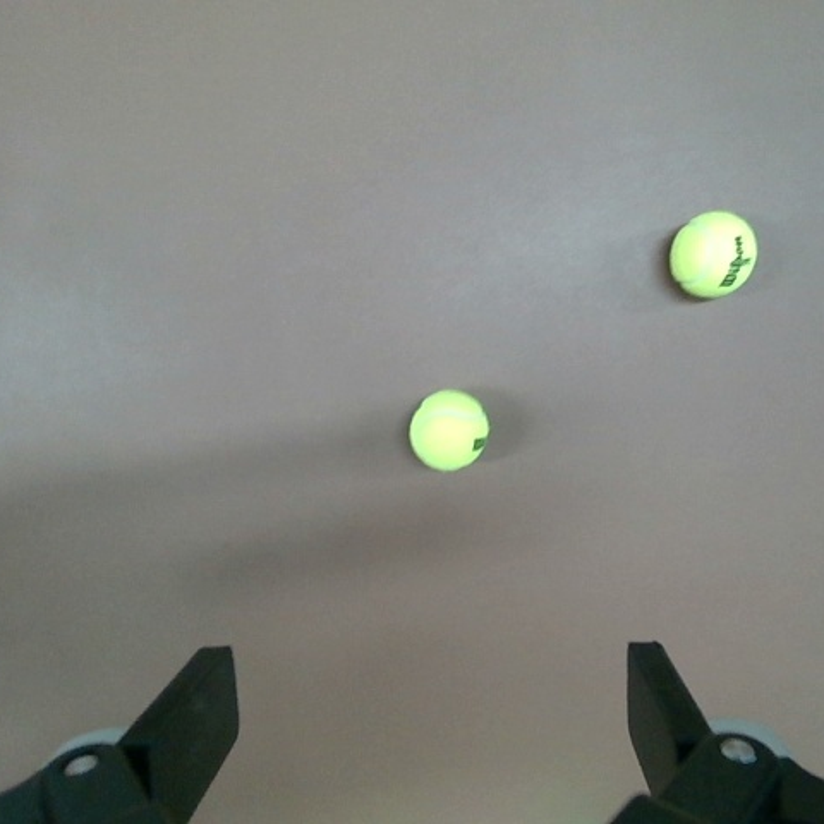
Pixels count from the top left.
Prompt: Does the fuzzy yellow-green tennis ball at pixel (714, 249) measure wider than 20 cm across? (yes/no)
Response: No

